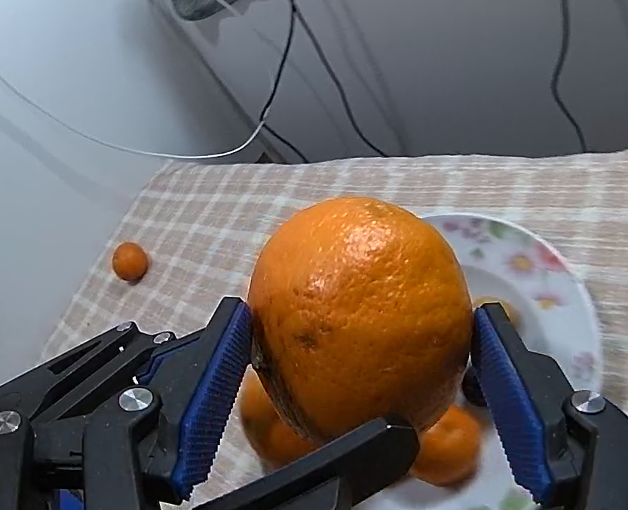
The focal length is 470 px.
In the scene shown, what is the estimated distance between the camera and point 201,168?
0.52 m

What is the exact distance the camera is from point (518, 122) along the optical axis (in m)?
0.44

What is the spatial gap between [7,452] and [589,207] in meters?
0.28

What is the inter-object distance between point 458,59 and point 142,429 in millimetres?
441

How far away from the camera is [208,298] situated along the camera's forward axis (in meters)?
0.38

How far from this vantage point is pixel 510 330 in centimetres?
10.3

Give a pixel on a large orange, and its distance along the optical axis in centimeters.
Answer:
(359, 311), 10.1 centimeters

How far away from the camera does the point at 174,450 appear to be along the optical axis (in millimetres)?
74

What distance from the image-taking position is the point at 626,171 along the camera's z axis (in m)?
0.23

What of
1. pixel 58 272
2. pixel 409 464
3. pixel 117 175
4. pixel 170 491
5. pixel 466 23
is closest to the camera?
pixel 170 491

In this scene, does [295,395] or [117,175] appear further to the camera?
[117,175]

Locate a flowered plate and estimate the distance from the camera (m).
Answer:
(568,311), 0.184 m

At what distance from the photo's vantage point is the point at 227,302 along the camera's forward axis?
12.1 cm

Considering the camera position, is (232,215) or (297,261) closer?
(297,261)

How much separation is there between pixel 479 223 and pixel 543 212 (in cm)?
5.3

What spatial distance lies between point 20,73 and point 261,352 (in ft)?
1.66

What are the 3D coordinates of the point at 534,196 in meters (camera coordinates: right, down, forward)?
(0.135, -0.033, 0.261)

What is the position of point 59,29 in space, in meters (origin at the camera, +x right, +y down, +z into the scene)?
(-0.317, -0.258, 0.452)

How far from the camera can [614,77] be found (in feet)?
1.10
